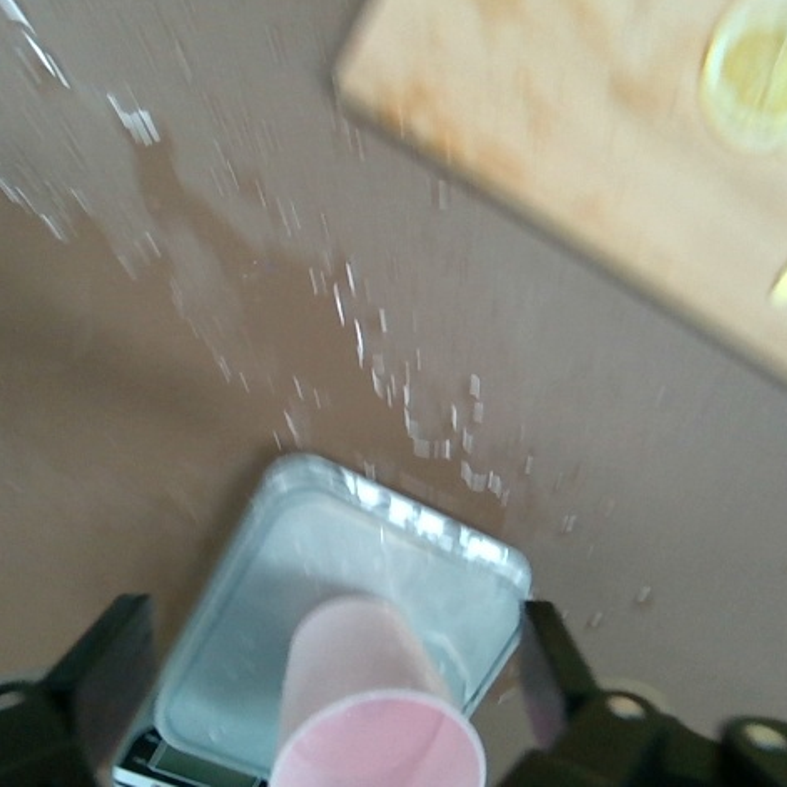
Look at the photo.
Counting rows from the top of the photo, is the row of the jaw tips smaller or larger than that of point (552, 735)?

The row number is smaller for the jaw tips.

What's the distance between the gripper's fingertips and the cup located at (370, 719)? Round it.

9 centimeters from the fingertips.

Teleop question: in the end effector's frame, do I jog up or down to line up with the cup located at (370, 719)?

Move the gripper down.

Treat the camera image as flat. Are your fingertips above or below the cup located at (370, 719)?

In the camera image, the fingertips are above the cup located at (370, 719).

